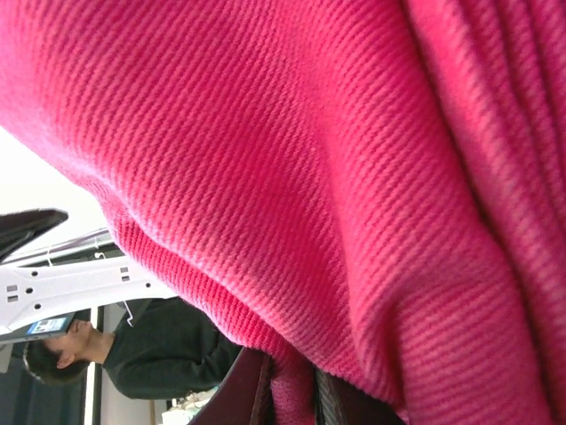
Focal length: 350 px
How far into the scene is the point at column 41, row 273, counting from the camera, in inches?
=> about 16.6 inches
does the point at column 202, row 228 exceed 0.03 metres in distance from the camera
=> yes
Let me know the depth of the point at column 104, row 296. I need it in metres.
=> about 0.452 metres
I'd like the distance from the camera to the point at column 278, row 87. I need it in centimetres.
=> about 6.3 centimetres
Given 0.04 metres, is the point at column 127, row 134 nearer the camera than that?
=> no
